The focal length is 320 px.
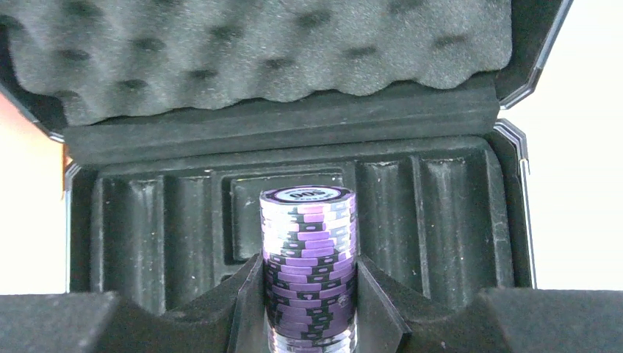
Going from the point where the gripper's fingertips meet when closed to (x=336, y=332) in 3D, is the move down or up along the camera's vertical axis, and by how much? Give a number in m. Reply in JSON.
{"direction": "down", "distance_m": 0.019}

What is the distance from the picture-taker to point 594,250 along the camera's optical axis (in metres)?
0.229

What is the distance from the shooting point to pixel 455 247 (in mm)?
231

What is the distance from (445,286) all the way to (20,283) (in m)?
0.367

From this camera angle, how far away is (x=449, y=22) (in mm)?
176

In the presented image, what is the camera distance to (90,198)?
24.2cm

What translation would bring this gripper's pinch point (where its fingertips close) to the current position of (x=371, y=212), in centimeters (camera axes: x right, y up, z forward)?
(4.3, 1.2, 9.4)

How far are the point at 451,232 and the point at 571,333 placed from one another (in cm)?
21.6

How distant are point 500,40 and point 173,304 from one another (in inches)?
11.16

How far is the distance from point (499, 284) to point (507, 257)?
1.8cm

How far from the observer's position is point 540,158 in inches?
9.39

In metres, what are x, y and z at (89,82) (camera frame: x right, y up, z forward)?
(-0.137, 0.059, 0.190)

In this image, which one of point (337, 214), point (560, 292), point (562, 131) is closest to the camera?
point (560, 292)

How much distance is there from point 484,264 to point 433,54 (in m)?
0.142

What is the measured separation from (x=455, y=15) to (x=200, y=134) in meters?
0.168

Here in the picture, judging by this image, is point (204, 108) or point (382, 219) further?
point (382, 219)

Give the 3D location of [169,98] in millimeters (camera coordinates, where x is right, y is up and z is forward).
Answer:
(-96, 53, 205)

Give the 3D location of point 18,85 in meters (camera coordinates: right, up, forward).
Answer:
(-0.184, 0.058, 0.195)

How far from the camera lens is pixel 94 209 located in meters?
0.242

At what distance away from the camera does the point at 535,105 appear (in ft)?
0.793

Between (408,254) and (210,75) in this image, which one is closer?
(210,75)

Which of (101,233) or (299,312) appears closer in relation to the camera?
(299,312)

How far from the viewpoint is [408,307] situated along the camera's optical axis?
7.8cm

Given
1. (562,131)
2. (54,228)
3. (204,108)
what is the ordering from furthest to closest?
(54,228)
(562,131)
(204,108)

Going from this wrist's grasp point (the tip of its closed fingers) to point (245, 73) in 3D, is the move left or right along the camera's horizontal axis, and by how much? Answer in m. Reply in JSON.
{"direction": "left", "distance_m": 0.042}

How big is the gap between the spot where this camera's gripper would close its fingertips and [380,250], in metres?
0.104

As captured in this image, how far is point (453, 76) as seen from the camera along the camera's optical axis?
0.640 feet
